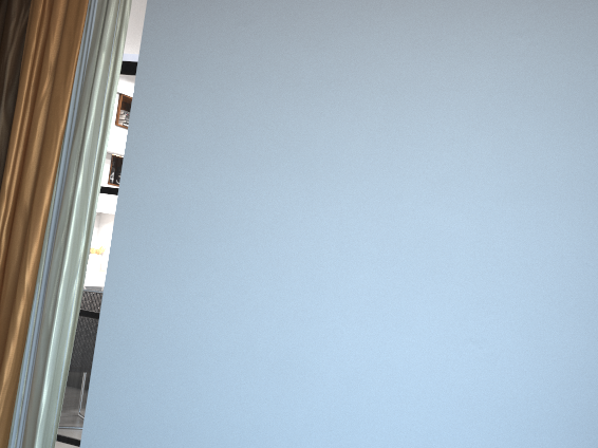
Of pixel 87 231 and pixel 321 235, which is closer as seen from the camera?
pixel 321 235

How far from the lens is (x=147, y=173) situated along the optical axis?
139 inches

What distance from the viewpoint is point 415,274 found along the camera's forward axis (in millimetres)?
3079

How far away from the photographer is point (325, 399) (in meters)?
3.16

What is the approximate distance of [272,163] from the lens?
3.33 meters

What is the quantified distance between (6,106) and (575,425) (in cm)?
243

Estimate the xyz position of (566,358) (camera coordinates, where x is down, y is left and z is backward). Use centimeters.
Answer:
(41, -82, -286)

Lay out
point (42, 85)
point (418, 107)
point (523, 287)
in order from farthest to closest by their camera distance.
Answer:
point (42, 85) > point (418, 107) > point (523, 287)

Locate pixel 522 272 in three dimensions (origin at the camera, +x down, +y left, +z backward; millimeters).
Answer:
(152, -704, -2942)

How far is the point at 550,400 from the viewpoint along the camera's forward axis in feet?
9.41

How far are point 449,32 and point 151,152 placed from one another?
1.19m

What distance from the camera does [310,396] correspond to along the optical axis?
10.5 ft

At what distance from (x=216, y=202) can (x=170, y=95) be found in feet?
1.50

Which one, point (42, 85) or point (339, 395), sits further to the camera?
point (42, 85)

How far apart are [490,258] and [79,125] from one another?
5.36ft

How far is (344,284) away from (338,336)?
18 cm

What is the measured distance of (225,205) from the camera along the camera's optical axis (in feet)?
11.1

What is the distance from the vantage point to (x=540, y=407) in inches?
113

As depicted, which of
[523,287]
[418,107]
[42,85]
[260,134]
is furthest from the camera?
[42,85]

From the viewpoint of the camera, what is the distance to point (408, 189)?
3118 mm

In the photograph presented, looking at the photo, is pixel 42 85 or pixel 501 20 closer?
pixel 501 20

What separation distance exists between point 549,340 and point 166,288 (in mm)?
1393

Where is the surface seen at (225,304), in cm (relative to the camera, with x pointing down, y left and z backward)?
(29, 26, -335)
